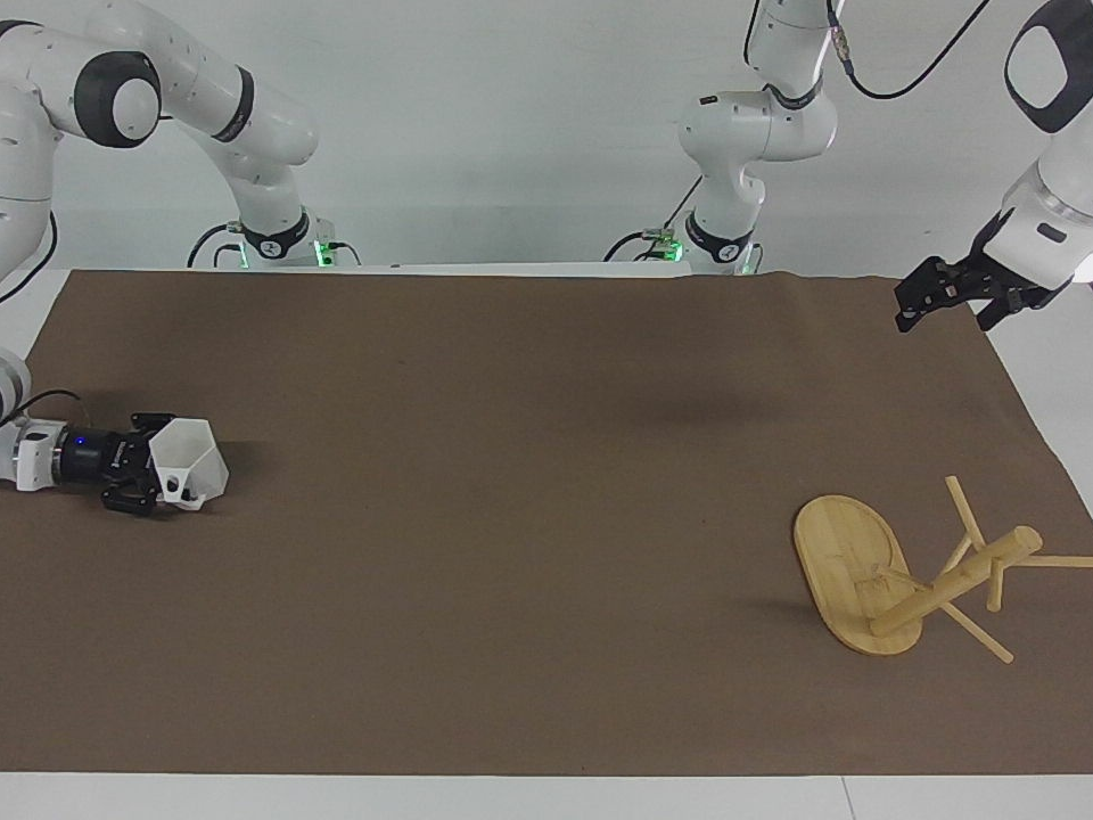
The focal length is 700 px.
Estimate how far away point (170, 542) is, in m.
0.938
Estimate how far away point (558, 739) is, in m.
0.804
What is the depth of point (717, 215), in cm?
125.1
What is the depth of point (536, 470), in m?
1.018
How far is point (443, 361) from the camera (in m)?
1.134
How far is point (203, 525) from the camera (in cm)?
95.1
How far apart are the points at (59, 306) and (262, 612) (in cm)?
68.1
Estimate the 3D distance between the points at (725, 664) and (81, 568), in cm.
83.3
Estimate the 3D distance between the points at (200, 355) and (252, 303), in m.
0.132
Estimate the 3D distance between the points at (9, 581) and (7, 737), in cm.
19.6
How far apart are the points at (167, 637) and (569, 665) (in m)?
0.497
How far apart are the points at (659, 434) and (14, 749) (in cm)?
90.5
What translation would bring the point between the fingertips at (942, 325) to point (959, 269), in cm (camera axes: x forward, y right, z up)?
-8.8, -4.0, 4.3
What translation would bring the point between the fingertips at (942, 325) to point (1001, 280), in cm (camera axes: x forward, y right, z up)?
-11.8, -2.2, 2.7
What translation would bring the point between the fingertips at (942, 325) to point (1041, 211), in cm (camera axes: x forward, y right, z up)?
-19.1, -4.2, 7.0
